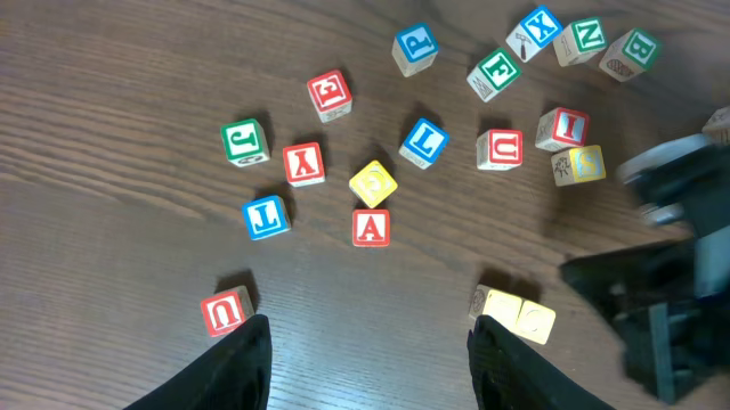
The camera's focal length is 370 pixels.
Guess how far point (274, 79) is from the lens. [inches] About 13.4 in.
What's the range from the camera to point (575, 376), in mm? About 340 mm.
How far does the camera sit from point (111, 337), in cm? About 31.6 cm.
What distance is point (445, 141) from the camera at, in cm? About 31.5 cm.
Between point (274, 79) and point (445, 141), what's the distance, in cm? About 16.6 cm.
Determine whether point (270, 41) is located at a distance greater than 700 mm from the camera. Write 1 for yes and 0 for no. 0
